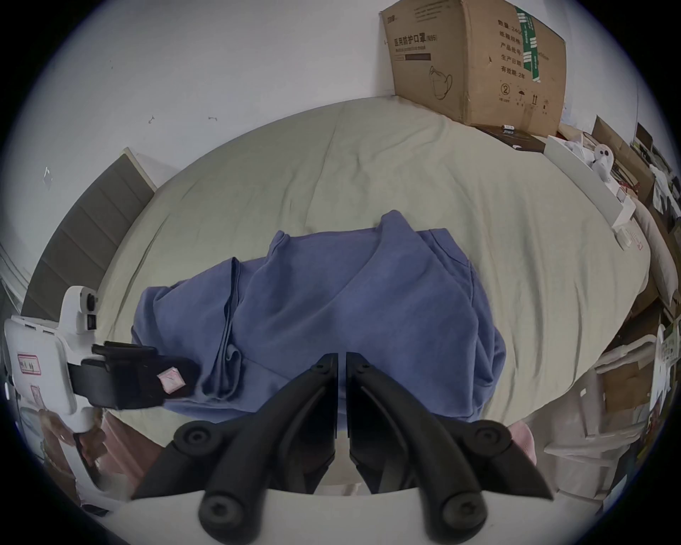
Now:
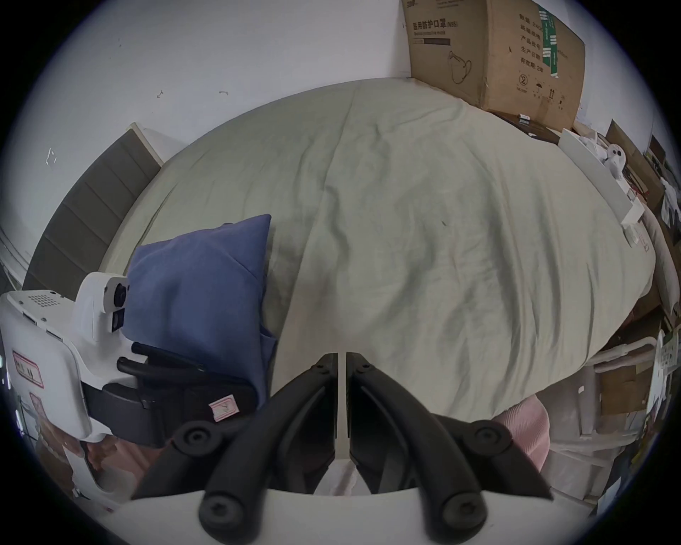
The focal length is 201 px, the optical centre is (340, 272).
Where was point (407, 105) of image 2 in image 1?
[390, 128]
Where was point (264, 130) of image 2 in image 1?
[250, 160]
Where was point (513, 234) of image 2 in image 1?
[492, 264]
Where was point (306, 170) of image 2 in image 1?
[289, 208]
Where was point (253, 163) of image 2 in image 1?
[239, 197]
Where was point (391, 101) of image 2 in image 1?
[374, 125]
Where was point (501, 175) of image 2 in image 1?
[483, 199]
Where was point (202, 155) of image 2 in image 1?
[192, 184]
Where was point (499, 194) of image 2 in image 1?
[479, 221]
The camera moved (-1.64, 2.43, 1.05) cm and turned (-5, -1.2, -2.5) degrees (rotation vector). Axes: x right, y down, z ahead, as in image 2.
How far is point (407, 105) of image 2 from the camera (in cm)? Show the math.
In image 1: (390, 128)
Lens distortion: too large to triangulate
Depth ~ 36.9 cm
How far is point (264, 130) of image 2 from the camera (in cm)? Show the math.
In image 1: (250, 160)
Lens distortion: too large to triangulate
Depth ~ 43.7 cm
